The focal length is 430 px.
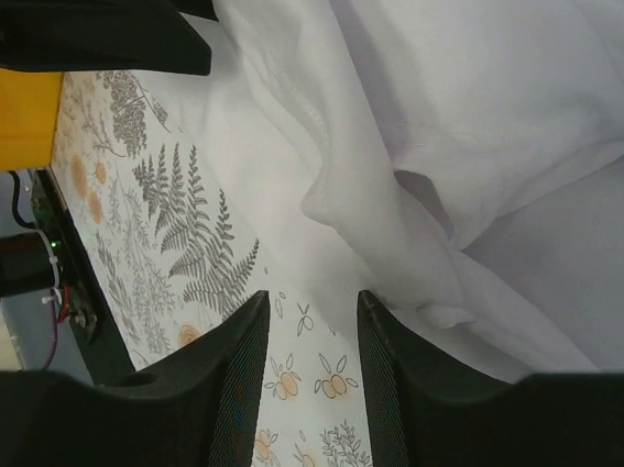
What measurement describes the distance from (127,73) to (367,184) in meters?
0.243

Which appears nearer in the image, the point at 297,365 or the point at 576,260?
the point at 576,260

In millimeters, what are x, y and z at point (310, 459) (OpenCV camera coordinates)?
(-1, 118, 221)

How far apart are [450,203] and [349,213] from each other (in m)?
0.027

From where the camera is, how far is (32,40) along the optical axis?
0.529 ft

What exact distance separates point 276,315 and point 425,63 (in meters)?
0.137

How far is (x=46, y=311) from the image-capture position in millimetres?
580

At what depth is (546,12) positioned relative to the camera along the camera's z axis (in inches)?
4.55

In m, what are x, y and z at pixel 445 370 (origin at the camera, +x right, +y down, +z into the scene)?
(0.025, 0.026, 0.080)

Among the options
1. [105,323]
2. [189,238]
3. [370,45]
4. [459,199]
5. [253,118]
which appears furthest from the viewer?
[105,323]

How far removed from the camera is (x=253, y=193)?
0.206 m

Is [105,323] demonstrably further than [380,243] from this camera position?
Yes

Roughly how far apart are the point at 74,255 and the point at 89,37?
1.094 ft

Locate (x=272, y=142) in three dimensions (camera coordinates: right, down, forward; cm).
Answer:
(-1.8, -4.1, 19.4)

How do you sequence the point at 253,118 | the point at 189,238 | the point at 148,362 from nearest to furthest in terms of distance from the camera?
the point at 253,118 → the point at 189,238 → the point at 148,362

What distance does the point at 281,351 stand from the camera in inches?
8.79

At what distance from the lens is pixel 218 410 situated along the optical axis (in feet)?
0.239

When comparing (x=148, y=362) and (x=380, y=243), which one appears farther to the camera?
(x=148, y=362)

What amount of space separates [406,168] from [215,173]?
0.124 meters

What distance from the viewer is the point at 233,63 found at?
20.1 centimetres

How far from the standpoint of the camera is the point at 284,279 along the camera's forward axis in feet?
0.693

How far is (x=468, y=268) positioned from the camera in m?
0.121

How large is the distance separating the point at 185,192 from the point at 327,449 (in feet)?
0.545
